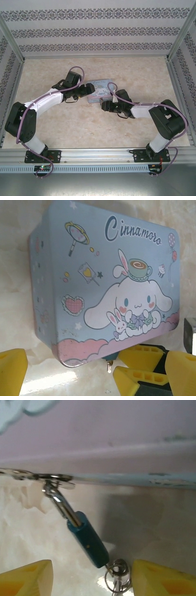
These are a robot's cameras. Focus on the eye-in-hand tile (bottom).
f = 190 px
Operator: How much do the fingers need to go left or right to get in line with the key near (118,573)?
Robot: It comes to 1.5cm to the right.
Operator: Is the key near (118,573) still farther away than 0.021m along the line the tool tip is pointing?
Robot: No.
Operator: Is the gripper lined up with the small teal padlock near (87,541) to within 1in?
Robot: Yes.
